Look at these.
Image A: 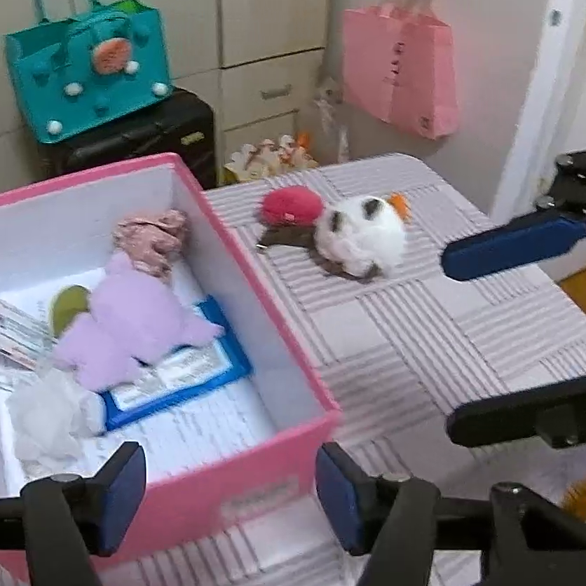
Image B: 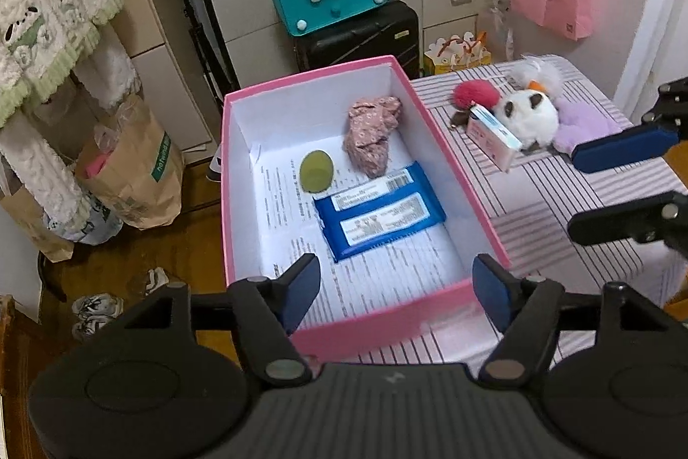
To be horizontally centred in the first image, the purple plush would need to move right.
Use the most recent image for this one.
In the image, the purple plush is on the right.
